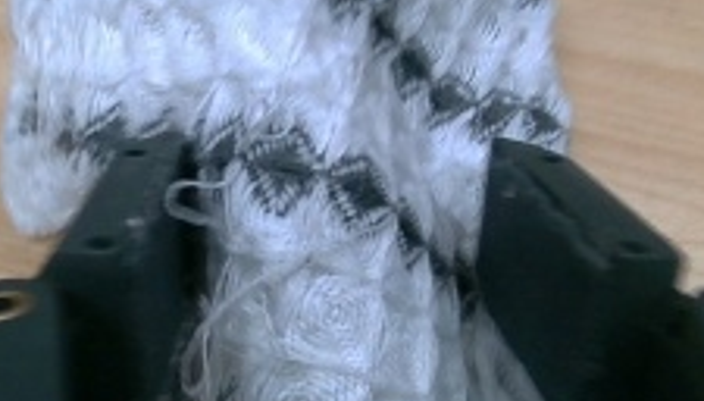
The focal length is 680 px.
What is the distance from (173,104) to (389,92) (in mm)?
31

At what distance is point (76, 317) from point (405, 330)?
40 mm

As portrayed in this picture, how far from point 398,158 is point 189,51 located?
33 mm

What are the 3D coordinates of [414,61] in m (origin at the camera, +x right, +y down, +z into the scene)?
(0.009, -0.021, 0.102)

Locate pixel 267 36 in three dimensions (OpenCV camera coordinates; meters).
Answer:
(-0.012, -0.023, 0.093)

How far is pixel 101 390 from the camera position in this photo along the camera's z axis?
71mm

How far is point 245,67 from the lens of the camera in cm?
9.2

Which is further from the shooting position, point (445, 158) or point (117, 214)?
point (445, 158)

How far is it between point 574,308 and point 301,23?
0.050 metres

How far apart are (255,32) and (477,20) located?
0.039m

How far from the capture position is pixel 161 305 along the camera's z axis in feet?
0.244

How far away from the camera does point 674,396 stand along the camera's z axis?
6.9cm

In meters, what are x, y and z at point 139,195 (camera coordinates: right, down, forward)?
(-0.025, -0.001, 0.076)

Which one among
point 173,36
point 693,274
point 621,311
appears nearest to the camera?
point 621,311

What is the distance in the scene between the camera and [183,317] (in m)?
0.083

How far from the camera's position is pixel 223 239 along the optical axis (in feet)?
0.279

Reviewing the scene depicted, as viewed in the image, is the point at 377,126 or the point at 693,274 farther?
the point at 693,274

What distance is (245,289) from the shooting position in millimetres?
84

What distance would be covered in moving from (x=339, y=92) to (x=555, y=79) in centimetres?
4.7

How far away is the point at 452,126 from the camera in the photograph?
10.4 cm

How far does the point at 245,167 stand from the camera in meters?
0.086

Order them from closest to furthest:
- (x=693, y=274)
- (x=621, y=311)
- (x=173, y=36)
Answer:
(x=621, y=311) < (x=173, y=36) < (x=693, y=274)

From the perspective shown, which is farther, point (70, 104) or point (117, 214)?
point (70, 104)
